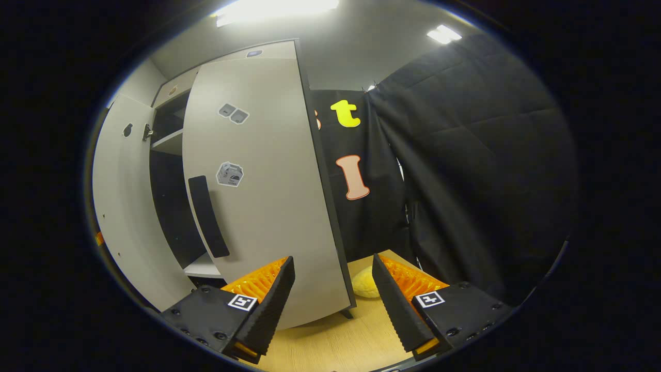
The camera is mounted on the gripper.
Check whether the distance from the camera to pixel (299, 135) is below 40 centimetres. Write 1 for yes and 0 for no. 1
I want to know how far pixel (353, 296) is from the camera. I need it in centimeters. roughly 36.3 centimetres
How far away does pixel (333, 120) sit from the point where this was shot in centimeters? roughly 103.9 centimetres
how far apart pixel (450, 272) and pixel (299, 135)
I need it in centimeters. roughly 105.8 centimetres
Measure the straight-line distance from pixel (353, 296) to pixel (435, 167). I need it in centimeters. roughly 80.3 centimetres
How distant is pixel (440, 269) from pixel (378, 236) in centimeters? roughly 50.2 centimetres
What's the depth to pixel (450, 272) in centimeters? roughly 64.7 centimetres
